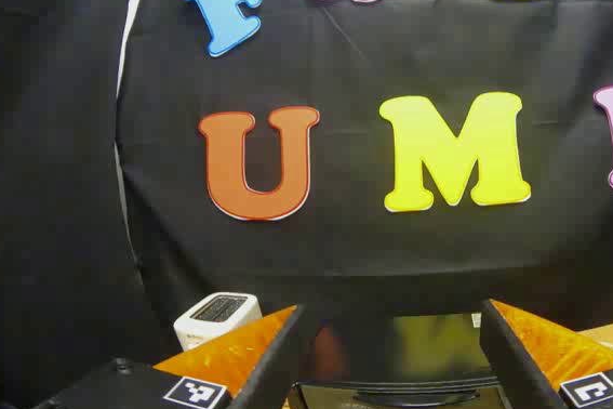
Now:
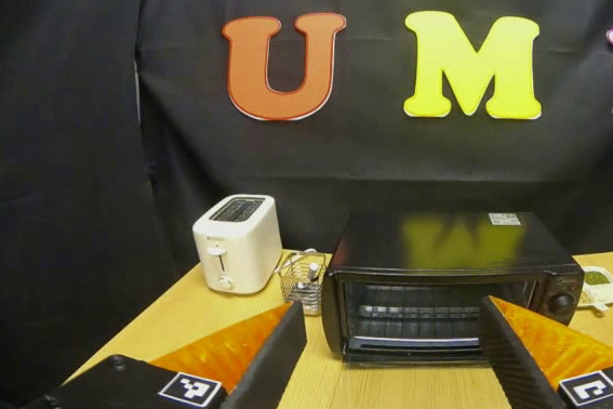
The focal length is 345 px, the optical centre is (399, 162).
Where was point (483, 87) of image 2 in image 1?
[466, 174]
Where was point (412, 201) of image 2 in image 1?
[400, 299]
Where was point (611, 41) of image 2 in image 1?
[599, 103]
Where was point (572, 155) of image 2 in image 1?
[570, 232]
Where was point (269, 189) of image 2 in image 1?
[254, 287]
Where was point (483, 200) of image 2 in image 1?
[476, 292]
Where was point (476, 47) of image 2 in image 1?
[455, 131]
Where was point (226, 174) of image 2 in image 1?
[212, 271]
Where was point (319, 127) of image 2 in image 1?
[300, 225]
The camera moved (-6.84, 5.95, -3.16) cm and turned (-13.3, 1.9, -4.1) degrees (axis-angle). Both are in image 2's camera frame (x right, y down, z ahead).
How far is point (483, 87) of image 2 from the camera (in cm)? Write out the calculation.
In image 1: (466, 174)
Lens distortion: too large to triangulate
Depth ≈ 76.3 cm
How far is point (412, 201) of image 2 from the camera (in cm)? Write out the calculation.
In image 1: (400, 299)
Lens distortion: too large to triangulate
Depth ≈ 77.9 cm
